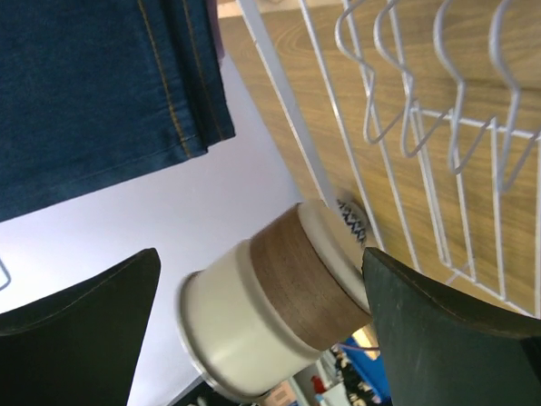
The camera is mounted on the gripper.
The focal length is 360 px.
The point at (354, 40) sits 32 cm from the camera.
From where the picture was taken, the point at (368, 316) is about 15 cm away.
Comparing how far the point at (9, 203) and the point at (274, 207) are from the camera, the farther is the point at (274, 207).
In camera coordinates, the point at (114, 125) has a depth of 25 cm.
The point at (181, 21) lies at roughly 24 cm from the camera.
A straight line from the point at (354, 40) to the point at (181, 21) would be 16 cm long.
